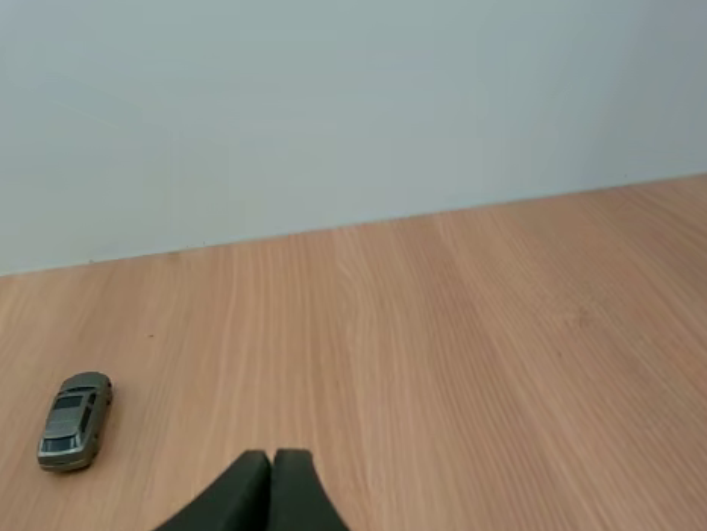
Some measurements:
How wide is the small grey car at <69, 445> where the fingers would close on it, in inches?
1.1 inches
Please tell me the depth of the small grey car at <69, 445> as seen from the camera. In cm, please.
28.9 centimeters
